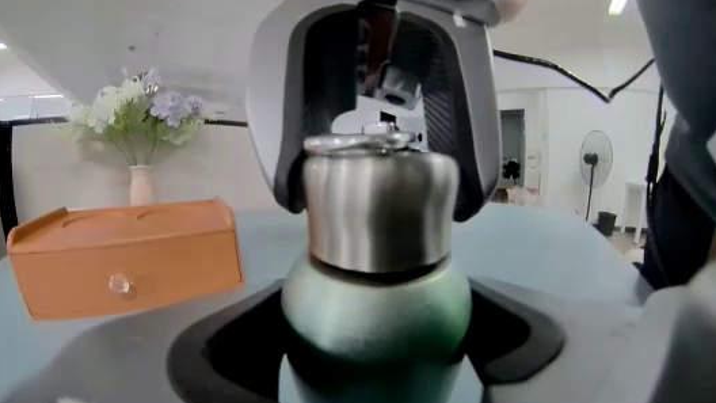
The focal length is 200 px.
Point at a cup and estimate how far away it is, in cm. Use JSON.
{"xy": [376, 312], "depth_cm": 5.8}
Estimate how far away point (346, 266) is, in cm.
6.5
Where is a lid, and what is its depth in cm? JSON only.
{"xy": [379, 206], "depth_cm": 6.0}
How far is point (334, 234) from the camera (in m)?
0.065
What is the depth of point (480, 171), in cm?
6.7
